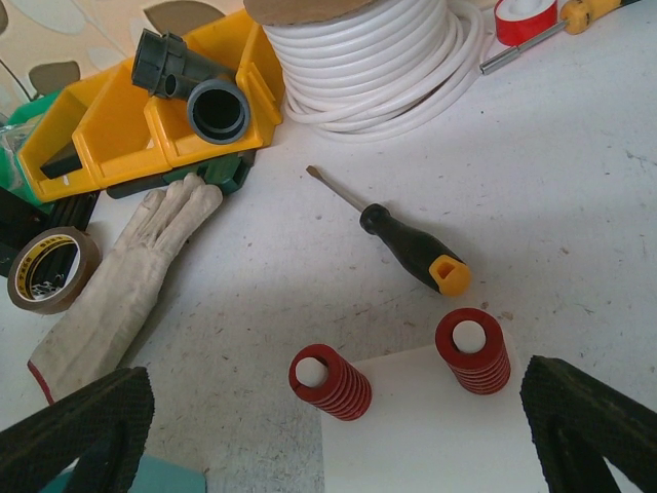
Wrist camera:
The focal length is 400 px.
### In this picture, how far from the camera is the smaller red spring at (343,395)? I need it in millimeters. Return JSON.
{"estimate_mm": 204}

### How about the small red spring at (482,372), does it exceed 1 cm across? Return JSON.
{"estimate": true}

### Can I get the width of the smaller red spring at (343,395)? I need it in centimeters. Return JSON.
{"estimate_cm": 2.7}

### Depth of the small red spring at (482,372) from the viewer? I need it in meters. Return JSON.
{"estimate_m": 0.179}

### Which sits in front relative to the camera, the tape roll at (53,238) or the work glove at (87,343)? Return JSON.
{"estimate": "work glove"}

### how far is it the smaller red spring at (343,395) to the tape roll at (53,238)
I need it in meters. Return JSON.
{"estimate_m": 0.414}

